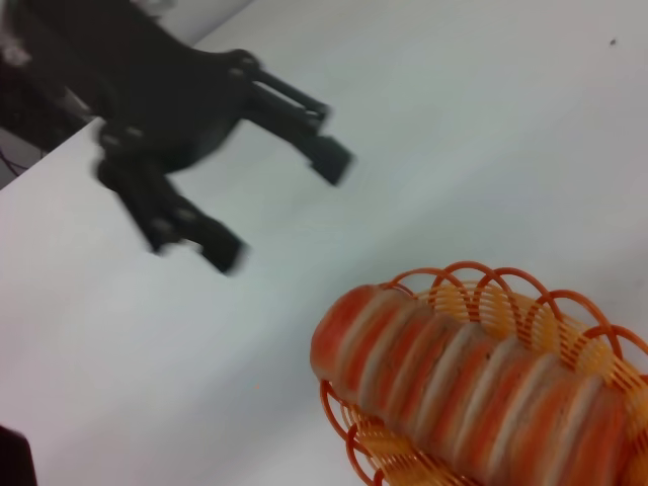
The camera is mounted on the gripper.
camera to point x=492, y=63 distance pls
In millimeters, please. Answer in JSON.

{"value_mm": 496}

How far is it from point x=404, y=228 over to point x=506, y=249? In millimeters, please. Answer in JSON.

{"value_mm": 76}

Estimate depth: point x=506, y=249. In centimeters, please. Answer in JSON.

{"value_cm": 36.4}

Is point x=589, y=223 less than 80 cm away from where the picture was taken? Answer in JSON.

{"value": true}

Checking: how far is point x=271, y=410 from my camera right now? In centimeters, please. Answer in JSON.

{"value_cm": 36.5}

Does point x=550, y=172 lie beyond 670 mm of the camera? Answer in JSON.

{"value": false}

